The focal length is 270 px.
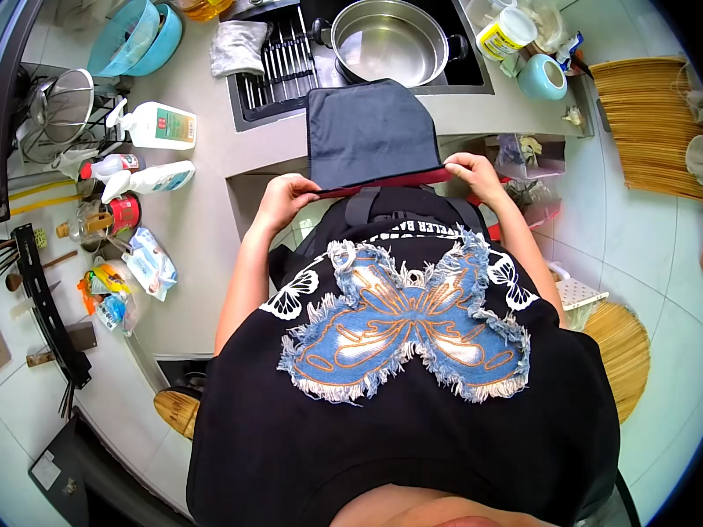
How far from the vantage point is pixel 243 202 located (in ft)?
2.67

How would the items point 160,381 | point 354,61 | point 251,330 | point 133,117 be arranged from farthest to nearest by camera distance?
point 160,381 > point 354,61 > point 133,117 > point 251,330

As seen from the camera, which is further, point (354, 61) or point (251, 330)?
point (354, 61)

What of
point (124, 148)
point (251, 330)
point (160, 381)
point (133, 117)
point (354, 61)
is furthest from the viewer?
point (160, 381)

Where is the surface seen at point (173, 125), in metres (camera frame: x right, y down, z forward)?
(-0.391, -0.311, 0.448)

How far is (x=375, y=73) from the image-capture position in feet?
2.18

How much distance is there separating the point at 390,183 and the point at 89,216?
790mm

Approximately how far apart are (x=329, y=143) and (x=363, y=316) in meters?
0.49

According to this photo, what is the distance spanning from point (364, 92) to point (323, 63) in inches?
18.22

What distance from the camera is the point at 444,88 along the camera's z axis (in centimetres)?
53.5

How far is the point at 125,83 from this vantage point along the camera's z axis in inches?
17.64

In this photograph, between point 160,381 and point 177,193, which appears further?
point 160,381

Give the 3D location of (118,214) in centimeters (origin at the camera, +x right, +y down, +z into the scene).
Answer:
(-61.4, -13.1, 50.9)

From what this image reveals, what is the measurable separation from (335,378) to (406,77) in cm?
83.4

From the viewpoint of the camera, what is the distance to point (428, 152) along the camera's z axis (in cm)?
56.6

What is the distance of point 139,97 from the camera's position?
504 mm

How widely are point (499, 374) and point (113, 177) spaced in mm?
637

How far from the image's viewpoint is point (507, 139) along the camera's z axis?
637mm

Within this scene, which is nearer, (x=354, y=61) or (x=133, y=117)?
(x=133, y=117)

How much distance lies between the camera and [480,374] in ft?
0.51

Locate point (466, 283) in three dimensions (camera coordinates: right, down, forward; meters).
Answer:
(0.088, 0.015, 0.191)

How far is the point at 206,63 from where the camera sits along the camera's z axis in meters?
0.49

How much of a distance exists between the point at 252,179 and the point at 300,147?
11.90 inches
